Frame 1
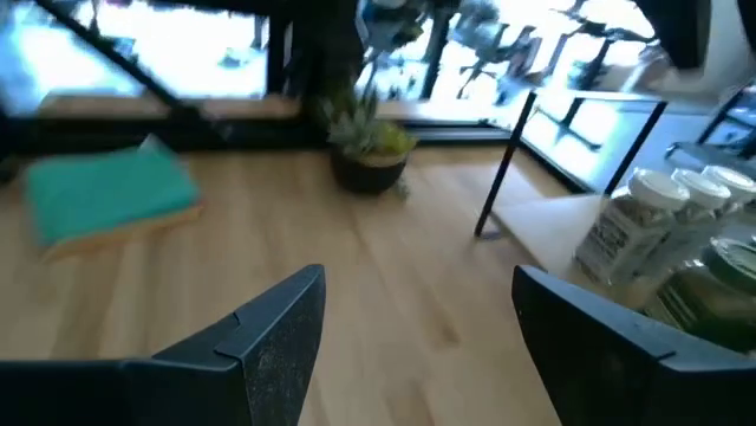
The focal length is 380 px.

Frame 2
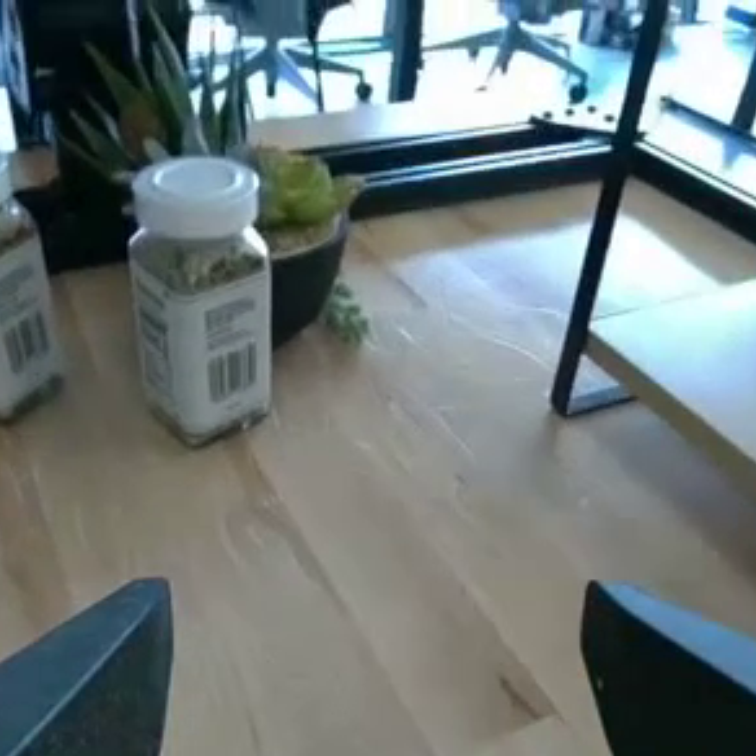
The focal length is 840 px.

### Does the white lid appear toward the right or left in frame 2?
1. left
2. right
1

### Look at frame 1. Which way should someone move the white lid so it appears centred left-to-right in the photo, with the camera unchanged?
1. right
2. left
2

